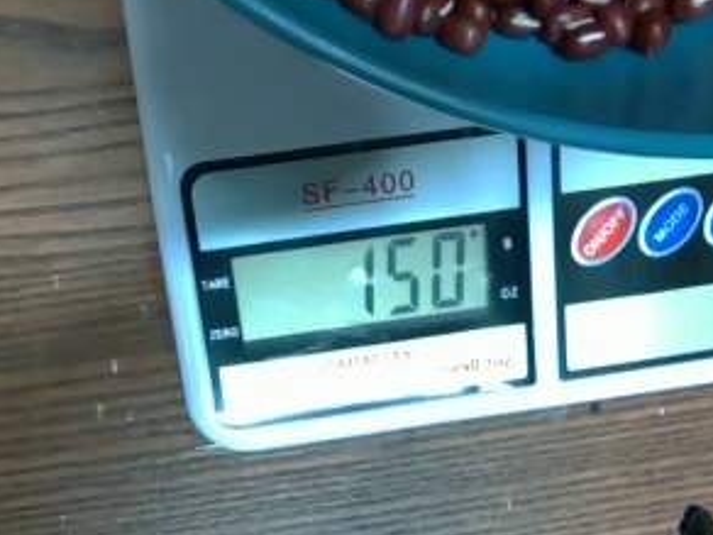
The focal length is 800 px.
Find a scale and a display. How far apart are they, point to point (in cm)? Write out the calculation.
Scale: at (435, 269), depth ~ 16.3 cm
Display: at (360, 282), depth ~ 16.2 cm
Difference in the image plane ~ 1.6 cm
Depth difference = 16.3 - 16.2 = 0.1 cm
Total distance = sqrt(difference in the image plane**2 + depth difference**2) = sqrt(1.6**2 + 0.1**2) = 1.6 cm
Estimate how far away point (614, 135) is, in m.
0.076
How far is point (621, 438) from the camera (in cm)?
19.0
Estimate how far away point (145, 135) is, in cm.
15.4
